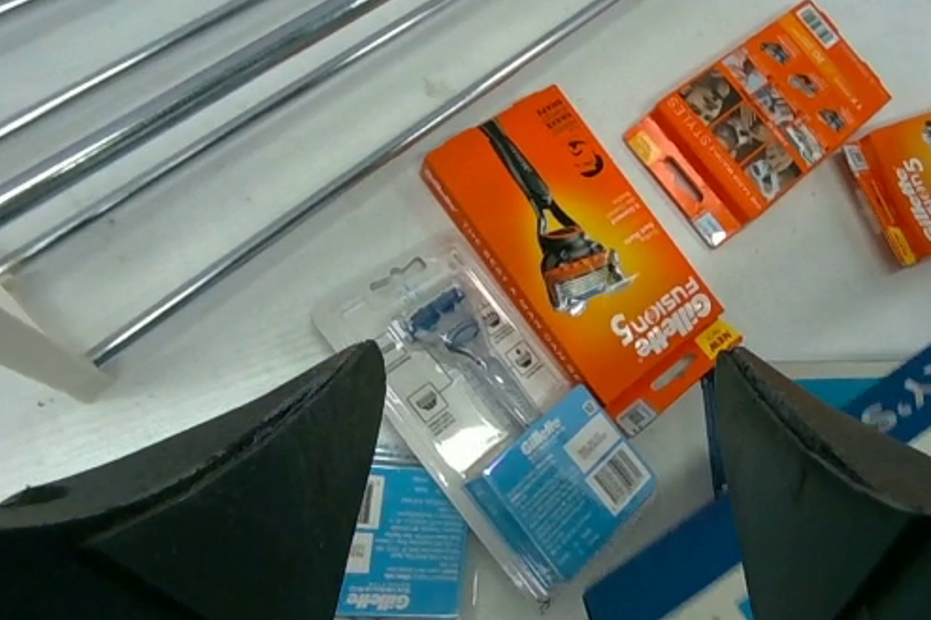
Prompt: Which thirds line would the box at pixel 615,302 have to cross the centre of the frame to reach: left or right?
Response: Left.

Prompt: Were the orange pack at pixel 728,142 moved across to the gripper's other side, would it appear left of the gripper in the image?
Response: Yes.

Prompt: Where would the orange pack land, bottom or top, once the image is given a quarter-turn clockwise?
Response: Bottom.

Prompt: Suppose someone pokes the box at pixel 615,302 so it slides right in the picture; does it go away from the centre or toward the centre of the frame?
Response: Away from the centre.

